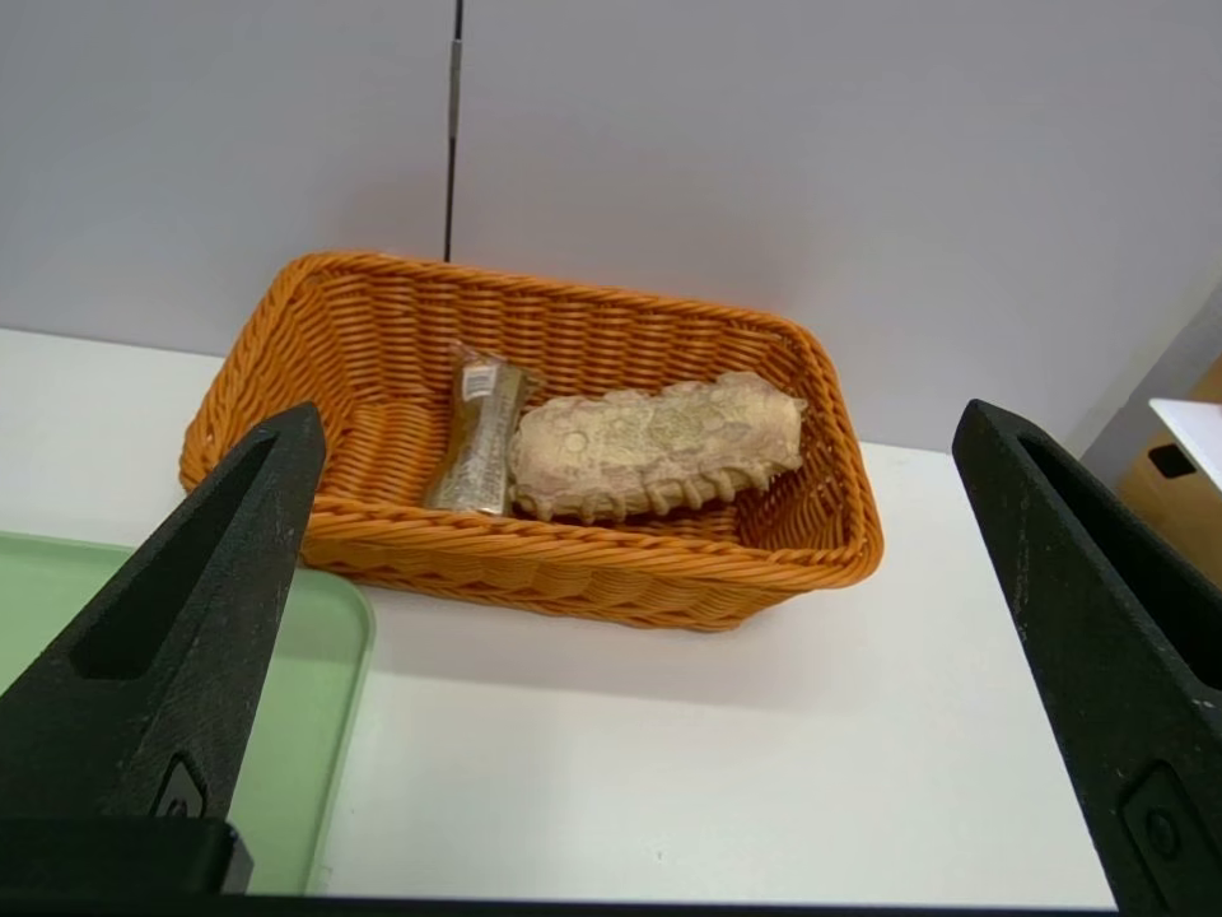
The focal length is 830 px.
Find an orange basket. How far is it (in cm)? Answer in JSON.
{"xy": [815, 561], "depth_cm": 33.5}
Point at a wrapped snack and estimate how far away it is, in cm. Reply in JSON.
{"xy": [479, 432], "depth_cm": 41.4}
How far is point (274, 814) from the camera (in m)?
0.319
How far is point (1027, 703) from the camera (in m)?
0.412
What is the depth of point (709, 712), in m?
0.382
